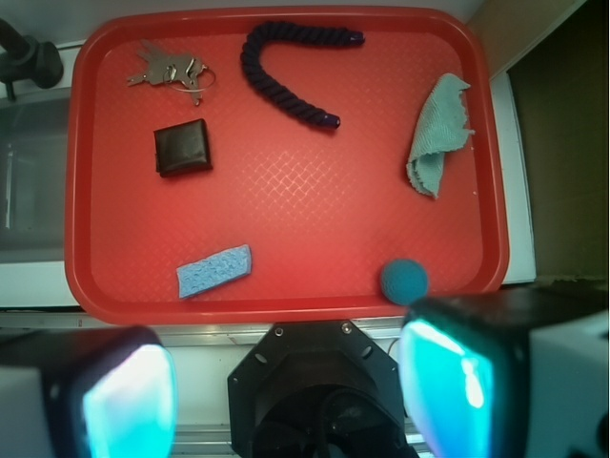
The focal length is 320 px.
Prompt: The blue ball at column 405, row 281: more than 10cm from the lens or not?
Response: yes

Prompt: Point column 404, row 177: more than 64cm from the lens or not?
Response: no

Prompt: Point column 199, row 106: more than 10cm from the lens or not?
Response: yes

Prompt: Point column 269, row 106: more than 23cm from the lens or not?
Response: yes

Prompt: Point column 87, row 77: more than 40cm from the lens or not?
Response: no

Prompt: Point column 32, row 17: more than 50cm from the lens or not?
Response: no

